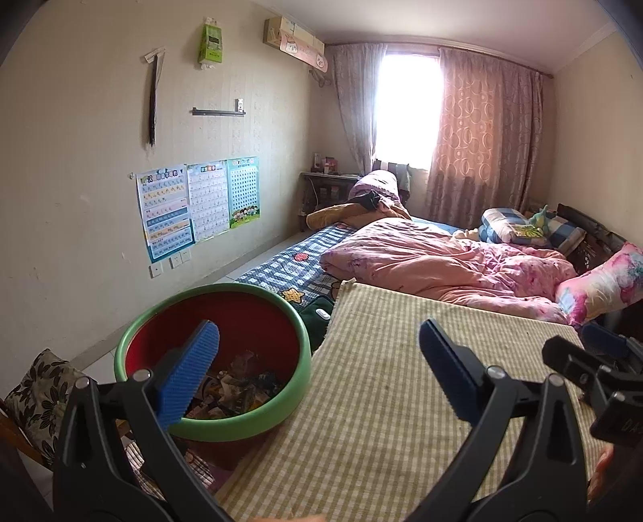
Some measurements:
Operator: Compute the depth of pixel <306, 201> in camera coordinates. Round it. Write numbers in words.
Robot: Two hundred ninety-two centimetres.
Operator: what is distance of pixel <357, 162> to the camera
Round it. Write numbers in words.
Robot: Two hundred sixty-eight centimetres.
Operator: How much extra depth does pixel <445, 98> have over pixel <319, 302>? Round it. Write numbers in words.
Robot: One hundred five centimetres.
